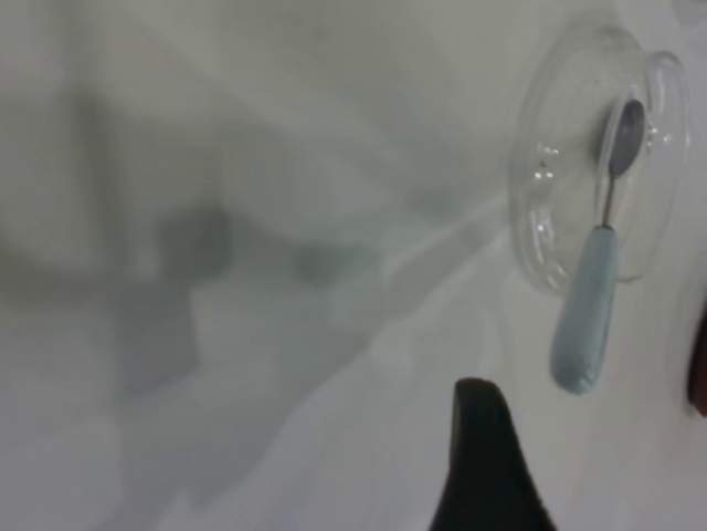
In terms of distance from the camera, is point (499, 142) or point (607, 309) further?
point (499, 142)

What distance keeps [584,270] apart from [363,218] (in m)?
0.055

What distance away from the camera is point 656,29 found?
0.846 feet

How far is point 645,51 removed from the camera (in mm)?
255

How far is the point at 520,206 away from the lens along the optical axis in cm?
21.0

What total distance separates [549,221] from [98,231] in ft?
0.514

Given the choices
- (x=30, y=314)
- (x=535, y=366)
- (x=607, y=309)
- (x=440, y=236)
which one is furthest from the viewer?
(x=535, y=366)

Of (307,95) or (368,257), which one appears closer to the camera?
(307,95)

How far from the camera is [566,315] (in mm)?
149

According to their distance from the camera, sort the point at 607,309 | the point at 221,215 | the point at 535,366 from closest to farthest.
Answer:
the point at 221,215 → the point at 607,309 → the point at 535,366

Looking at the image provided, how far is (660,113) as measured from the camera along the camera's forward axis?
278mm

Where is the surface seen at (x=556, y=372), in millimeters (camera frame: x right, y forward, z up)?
(40, 139, -20)

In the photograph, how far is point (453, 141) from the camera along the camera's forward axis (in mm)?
177

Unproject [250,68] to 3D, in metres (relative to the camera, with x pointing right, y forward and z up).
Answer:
(-0.020, 0.126, 0.038)

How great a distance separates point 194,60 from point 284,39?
0.068 feet

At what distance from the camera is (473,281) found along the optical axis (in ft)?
0.657

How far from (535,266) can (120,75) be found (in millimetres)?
155

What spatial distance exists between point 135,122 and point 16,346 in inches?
1.57

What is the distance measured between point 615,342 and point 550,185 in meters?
0.110

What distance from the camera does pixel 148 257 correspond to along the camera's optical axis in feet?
0.389

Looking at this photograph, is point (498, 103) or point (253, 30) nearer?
point (253, 30)

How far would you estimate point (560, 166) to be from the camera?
223 mm

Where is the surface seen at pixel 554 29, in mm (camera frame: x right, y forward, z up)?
(57, 201, 72)
